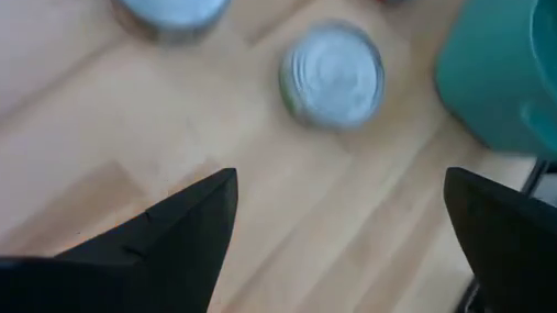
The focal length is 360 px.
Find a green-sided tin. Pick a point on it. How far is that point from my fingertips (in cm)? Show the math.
Where the fingertips would meet: at (345, 181), depth ≈ 11.0 cm
Green-sided tin: at (333, 74), depth ≈ 28.2 cm
Forward = object depth - fingertip depth = 28.2 - 11.0 = 17.2 cm
Right of the fingertips ≈ 0.7 cm
Down from the fingertips ≈ -5.5 cm
Distance = √(forward² + right² + down²) = √(17.2² + 0.7² + (-5.5)²) = 18.1 cm
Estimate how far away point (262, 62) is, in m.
0.289
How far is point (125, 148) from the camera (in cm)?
23.6
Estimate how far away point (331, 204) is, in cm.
30.0
